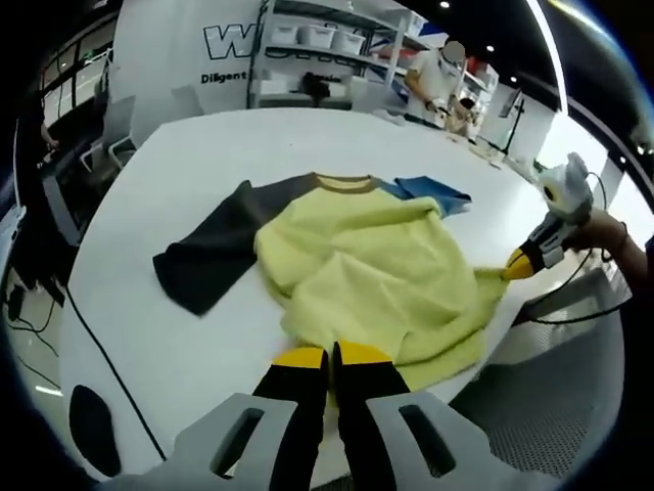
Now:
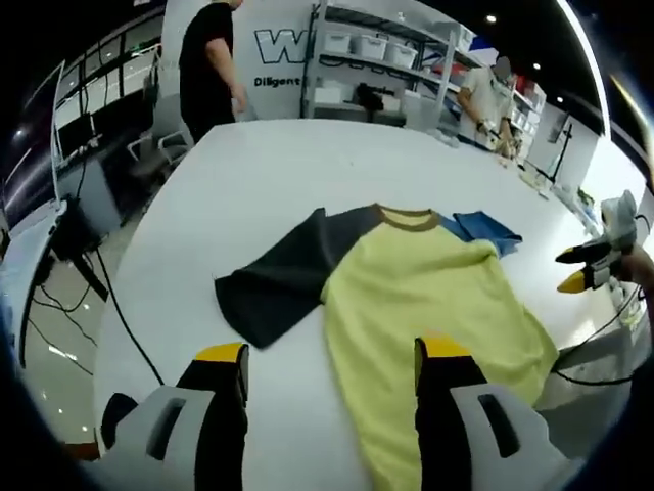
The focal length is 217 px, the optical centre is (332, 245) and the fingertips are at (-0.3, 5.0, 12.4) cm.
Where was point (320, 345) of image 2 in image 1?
[256, 303]
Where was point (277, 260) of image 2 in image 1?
[209, 230]
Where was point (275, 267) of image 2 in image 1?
[208, 236]
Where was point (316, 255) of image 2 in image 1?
[246, 221]
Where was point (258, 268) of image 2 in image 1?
[191, 240]
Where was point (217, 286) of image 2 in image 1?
[155, 264]
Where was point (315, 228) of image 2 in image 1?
[242, 198]
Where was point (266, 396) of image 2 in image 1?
[206, 362]
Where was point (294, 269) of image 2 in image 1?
[227, 236]
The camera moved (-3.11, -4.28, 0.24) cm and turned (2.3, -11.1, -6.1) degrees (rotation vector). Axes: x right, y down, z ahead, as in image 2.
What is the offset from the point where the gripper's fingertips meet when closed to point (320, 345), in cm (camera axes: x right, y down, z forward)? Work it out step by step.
Match in image 1: (256, 303)
Lens distortion: too large to triangulate
Depth ≈ 20.6 cm
Right of the camera ≈ -1.2 cm
Down from the camera ≈ 10.2 cm
Offset = (right, down, depth) − fingertips = (-1.2, 10.2, 20.6) − (-0.3, 5.0, 12.4) = (-0.9, 5.2, 8.2) cm
Between the fingers? no
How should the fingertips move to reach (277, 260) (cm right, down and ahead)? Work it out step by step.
Match in image 1: (209, 230)
Lens distortion: too large to triangulate
Depth ≈ 26.7 cm
Right of the camera = (x − centre x) × depth ÷ focal length = (277 − 332) × 26.7 ÷ 217 = -6.8 cm
Down from the camera = (y − centre y) × depth ÷ focal length = (260 − 245) × 26.7 ÷ 217 = 1.8 cm
Offset = (right, down, depth) − fingertips = (-6.8, 1.8, 26.7) − (-0.3, 5.0, 12.4) = (-6.5, -3.2, 14.3) cm
Between the fingers? no
